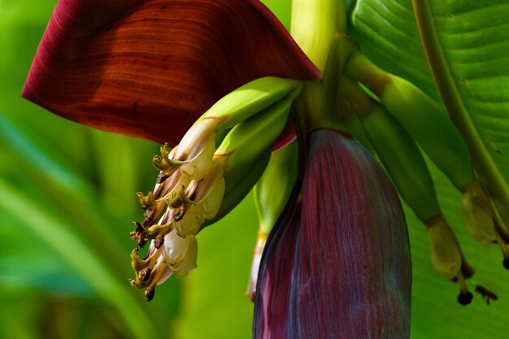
1. From the camera, how far is the point at [489, 236]? Answer in cm. Number only.
64
2. Has the flower bud at [180, 254] got more than 30 cm of space between it and the camera?
yep
3. Report the depth value at the green banana fruit at [272, 200]. Answer in cm. Number only.
69
4. Guess how far the dried flower tip at [478, 213] is from the lens. Answer in cm. Number only.
64
